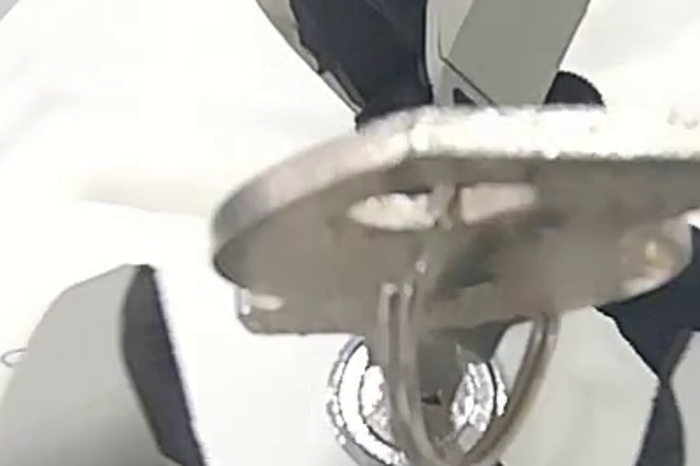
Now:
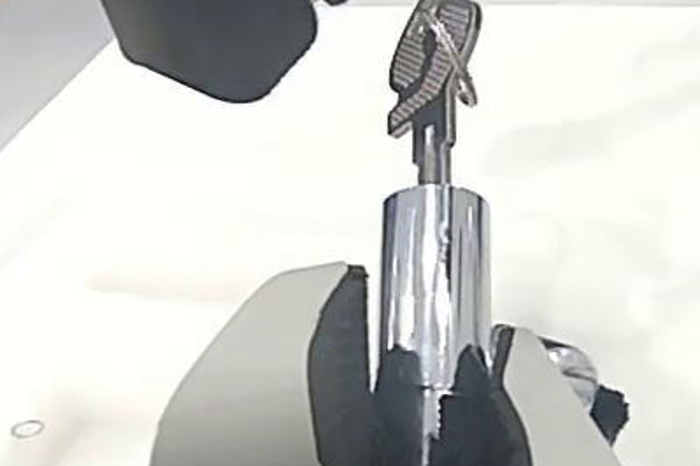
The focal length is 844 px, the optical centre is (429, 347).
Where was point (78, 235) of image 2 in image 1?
[69, 135]
